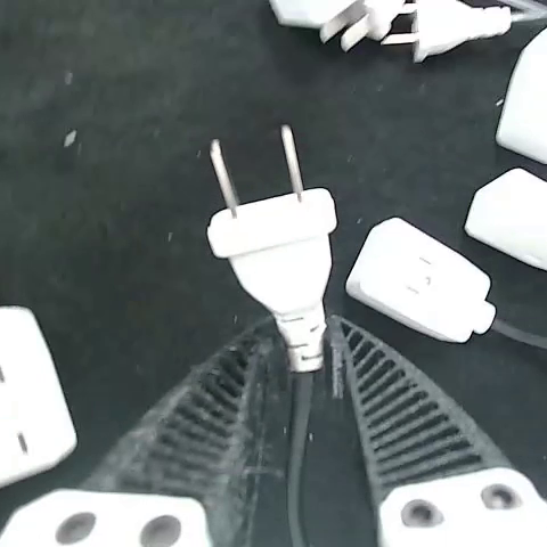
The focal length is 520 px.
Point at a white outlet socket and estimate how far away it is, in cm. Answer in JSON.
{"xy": [421, 280], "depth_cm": 18.7}
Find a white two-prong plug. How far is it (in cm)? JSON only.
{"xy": [271, 233], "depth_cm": 9.8}
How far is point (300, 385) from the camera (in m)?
0.117
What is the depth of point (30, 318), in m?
0.166
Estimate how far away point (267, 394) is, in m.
0.106
